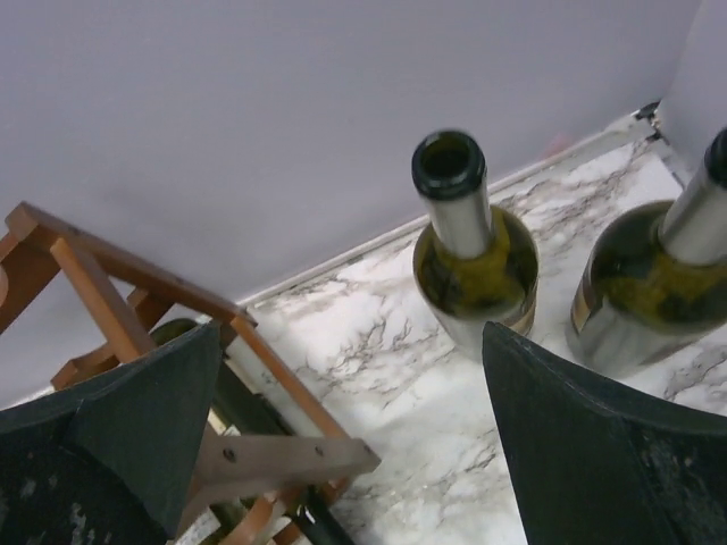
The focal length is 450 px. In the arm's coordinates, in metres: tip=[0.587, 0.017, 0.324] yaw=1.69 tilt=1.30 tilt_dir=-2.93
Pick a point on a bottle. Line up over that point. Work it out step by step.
Bottle: at (475, 254)
Where the gripper would land: (463, 420)
Gap right in the image ≈ 0.039 m
Gap up in the image ≈ 0.058 m
Image right, in the arm's axes = (cos(yaw), sin(yaw)) = (cos(1.69), sin(1.69)) = (-0.119, 0.993)
Image up, in the arm's axes = (-sin(yaw), cos(yaw)) = (-0.993, -0.119)
Move = gap right · image right + gap up · image up = 0.039 · (-0.119, 0.993) + 0.058 · (-0.993, -0.119) = (-0.062, 0.032) m
New position = tip + move = (0.587, 0.017) + (-0.062, 0.032) = (0.525, 0.049) m
Distance to move = √((-0.062)² + 0.032²) = 0.070 m
Lined up to begin with (within 0.02 m)? 0.070 ≥ 0.02, so no
